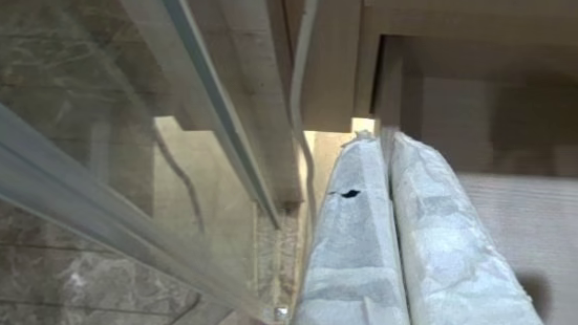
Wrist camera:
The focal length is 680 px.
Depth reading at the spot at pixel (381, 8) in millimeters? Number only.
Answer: 470
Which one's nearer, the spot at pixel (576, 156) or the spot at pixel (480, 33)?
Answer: spot at pixel (480, 33)
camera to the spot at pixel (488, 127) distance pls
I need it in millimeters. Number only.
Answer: 663
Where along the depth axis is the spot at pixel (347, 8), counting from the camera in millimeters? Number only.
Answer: 471
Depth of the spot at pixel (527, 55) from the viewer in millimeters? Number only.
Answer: 607
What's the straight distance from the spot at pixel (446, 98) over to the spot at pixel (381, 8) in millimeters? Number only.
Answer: 224
